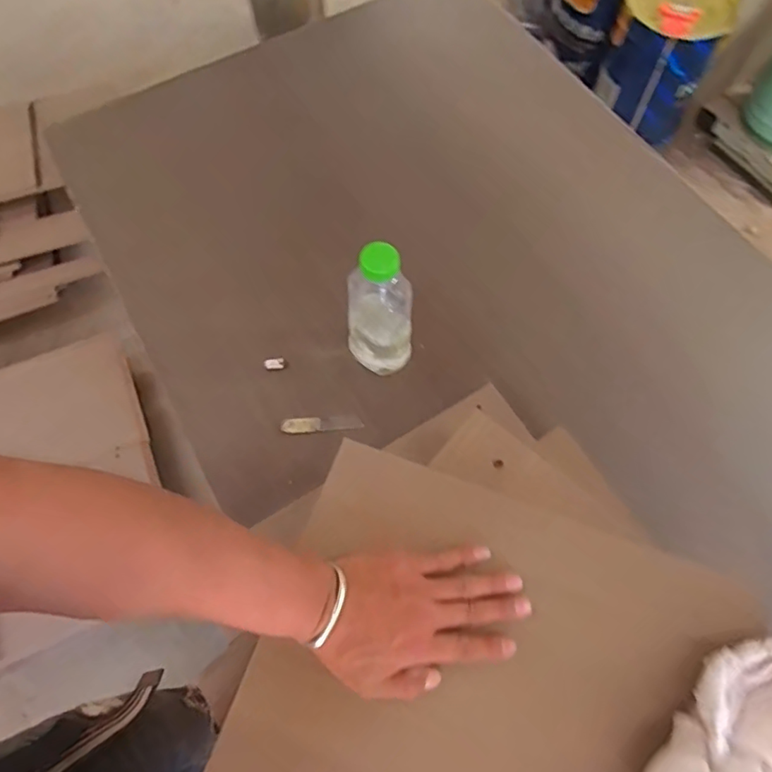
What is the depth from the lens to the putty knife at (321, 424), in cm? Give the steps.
Opposite edges: (280, 428), (362, 422)
Real size parallel to the image plane ~ 11.1 cm
Size in pixels = sqrt((362 - 280)**2 + (428 - 422)**2) = 82 px
Focal length ~ 540 px
Distance from the camera = focal length * real size / size in pixels = 540 * 11.1 / 82 = 73.1 cm
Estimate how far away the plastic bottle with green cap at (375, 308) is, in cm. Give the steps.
Opposite edges: (379, 240), (379, 375)
Real size parallel to the image plane ~ 16.1 cm
Size in pixels = 375 - 240 = 135 px
Distance from the camera = focal length * real size / size in pixels = 540 * 16.1 / 135 = 64.4 cm
